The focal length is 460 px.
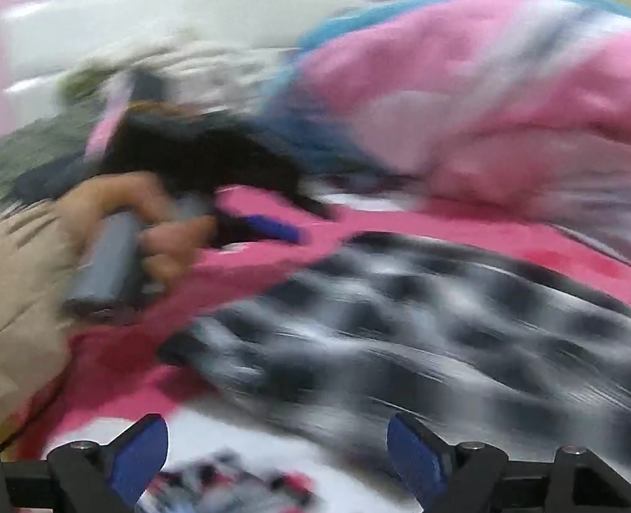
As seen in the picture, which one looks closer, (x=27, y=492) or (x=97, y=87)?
(x=27, y=492)

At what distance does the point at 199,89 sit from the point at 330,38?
0.282m

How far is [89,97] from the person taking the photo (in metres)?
0.864

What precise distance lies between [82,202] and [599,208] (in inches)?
20.01

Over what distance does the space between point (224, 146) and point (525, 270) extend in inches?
9.76

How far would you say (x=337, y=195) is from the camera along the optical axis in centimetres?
62.1

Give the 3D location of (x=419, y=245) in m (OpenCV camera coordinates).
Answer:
(0.088, -0.011, 0.387)

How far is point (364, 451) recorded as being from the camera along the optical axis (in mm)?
196

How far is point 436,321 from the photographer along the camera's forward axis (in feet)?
0.982

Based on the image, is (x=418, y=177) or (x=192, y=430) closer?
(x=192, y=430)

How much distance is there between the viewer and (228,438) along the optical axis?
21.6cm

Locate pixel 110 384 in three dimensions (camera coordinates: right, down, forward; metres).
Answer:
(-0.123, 0.076, 0.253)

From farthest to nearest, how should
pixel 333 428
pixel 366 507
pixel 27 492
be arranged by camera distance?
1. pixel 333 428
2. pixel 366 507
3. pixel 27 492

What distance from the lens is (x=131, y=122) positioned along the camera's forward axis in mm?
260

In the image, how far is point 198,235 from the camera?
27.1 centimetres

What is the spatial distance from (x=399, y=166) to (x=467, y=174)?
0.102 m

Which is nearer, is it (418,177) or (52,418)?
(52,418)

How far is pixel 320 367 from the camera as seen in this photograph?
228 millimetres

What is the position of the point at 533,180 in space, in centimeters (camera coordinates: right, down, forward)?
(26.3, -9.7, 51.1)

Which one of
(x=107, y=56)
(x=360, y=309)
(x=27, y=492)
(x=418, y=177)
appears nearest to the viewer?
(x=27, y=492)

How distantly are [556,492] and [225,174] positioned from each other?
0.272 metres

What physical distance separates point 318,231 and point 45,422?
1.091ft

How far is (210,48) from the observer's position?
2.763ft
